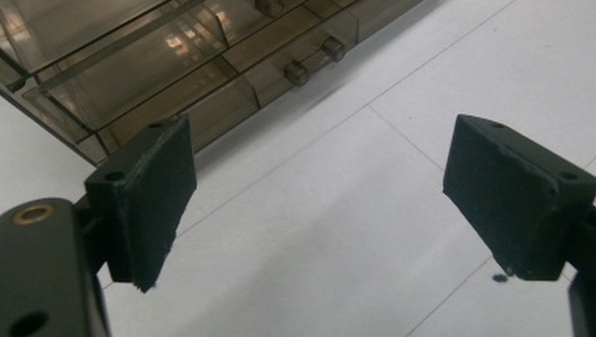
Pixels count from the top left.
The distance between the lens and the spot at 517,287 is 134 mm.
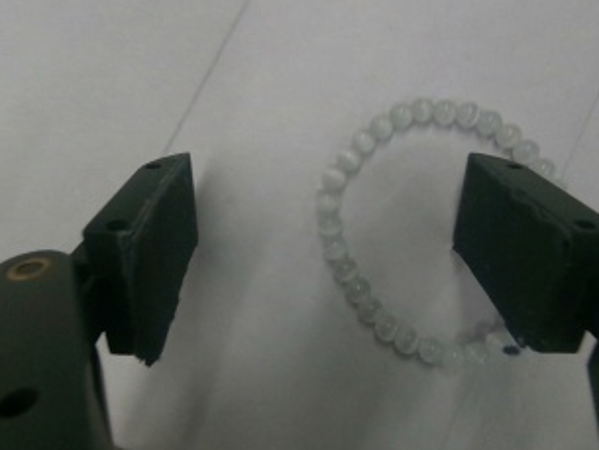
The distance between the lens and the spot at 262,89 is 108 mm.
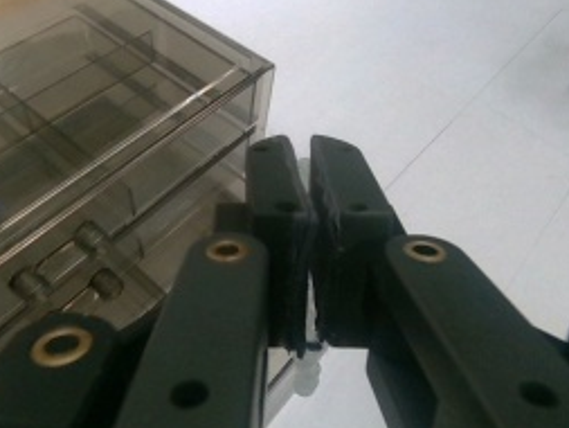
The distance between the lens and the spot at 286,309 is 91 mm.
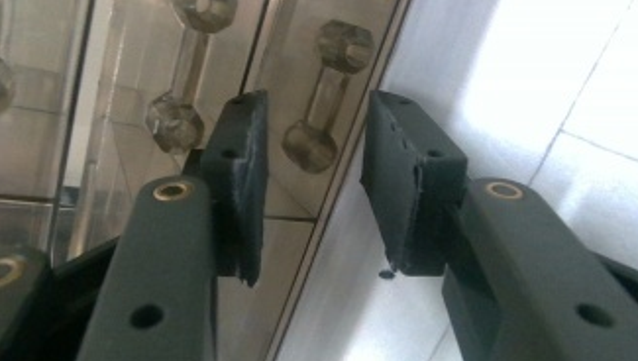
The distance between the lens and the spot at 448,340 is 91 mm.
